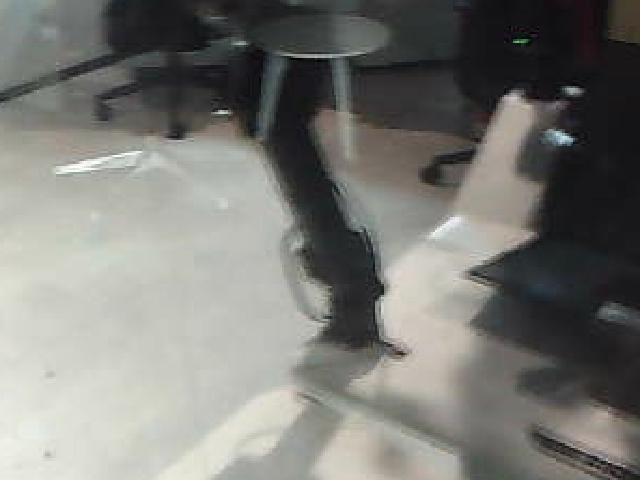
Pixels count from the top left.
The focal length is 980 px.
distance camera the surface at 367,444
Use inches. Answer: approx. 43.4 inches
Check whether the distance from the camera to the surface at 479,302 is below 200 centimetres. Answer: yes
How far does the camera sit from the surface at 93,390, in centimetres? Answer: approx. 246.0 centimetres
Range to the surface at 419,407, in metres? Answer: approx. 1.117 metres
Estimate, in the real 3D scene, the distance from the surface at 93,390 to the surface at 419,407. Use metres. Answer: approx. 1.514 metres
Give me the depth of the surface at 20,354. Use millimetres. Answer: approx. 2582 millimetres
